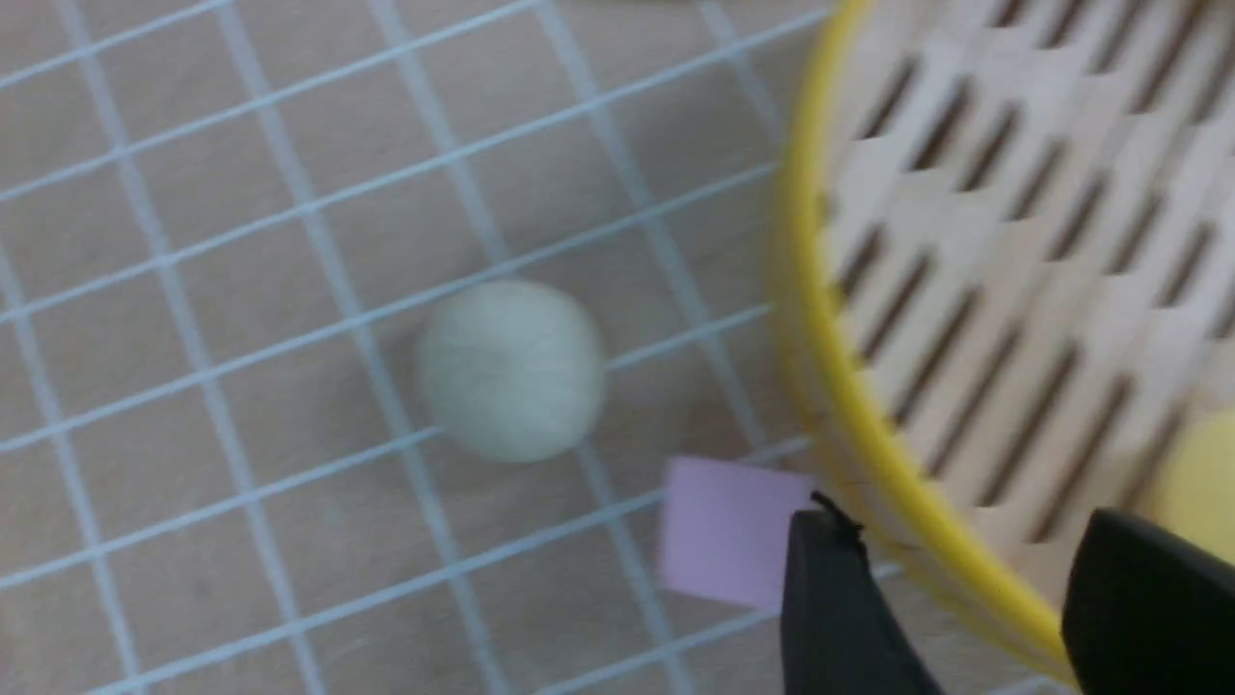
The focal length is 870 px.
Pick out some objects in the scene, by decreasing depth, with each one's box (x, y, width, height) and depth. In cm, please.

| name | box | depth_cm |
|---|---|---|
| pale green round object | [417, 281, 189, 182] | 22.0 |
| yellow round object | [1155, 410, 80, 153] | 20.6 |
| purple block | [658, 458, 155, 153] | 20.4 |

